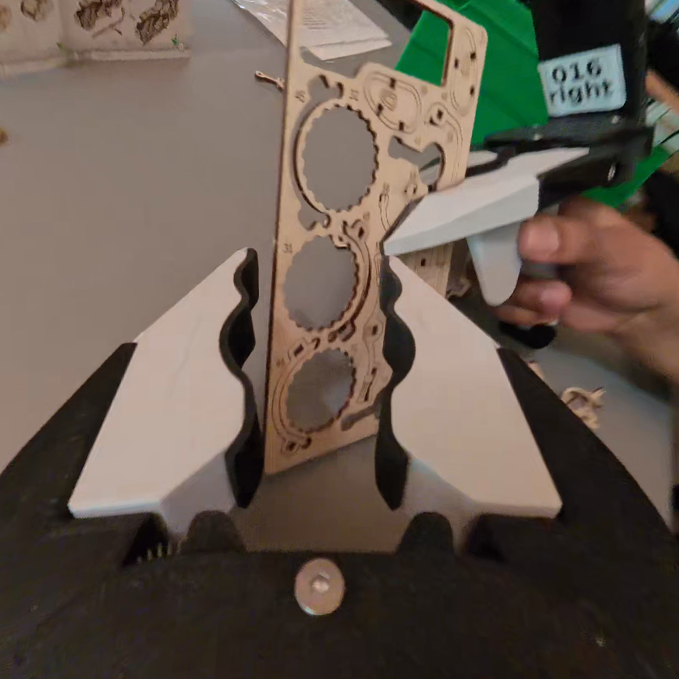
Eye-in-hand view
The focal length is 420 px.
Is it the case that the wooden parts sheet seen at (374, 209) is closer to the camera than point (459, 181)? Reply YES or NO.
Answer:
YES
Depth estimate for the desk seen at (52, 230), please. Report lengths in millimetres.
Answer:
about 173 mm
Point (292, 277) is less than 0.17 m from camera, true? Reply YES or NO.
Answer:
NO
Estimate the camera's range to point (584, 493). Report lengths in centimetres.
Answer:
about 6.8 cm
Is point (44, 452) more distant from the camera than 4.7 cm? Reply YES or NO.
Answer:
YES
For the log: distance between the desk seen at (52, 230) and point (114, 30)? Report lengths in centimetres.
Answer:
about 15.2 cm
